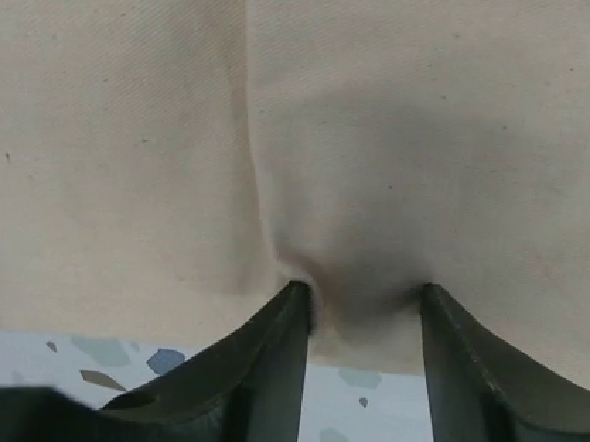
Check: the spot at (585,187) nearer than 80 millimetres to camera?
no
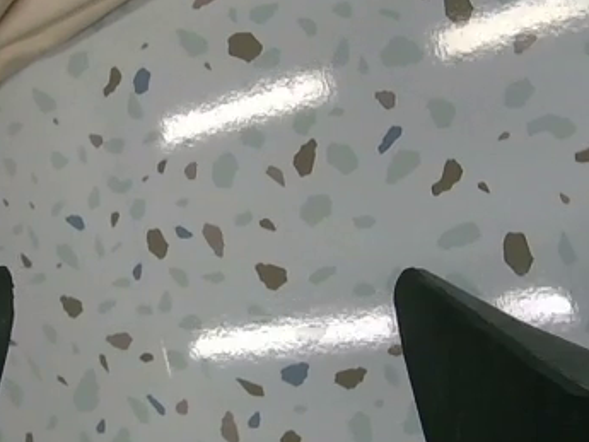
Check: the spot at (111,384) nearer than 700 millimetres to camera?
yes
